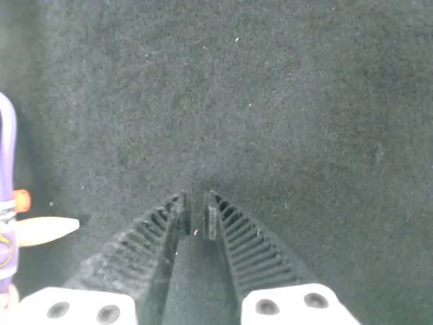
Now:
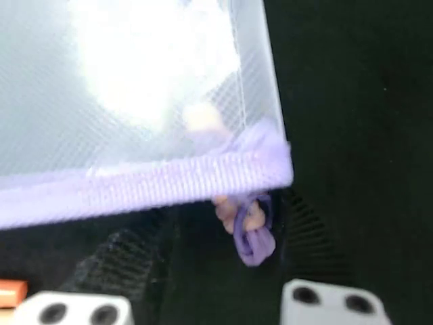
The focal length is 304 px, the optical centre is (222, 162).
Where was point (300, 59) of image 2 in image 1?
out of view
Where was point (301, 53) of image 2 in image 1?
out of view
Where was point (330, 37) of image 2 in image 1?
out of view
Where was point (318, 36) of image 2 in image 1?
out of view
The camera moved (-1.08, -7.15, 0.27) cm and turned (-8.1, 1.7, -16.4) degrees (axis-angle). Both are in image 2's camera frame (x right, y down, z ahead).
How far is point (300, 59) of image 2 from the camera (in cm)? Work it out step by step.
Same point in image 1: out of view, so can't triangulate
Depth by eye ~ 12.7 cm
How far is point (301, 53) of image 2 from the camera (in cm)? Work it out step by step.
Same point in image 1: out of view, so can't triangulate
Depth by eye ~ 12.7 cm
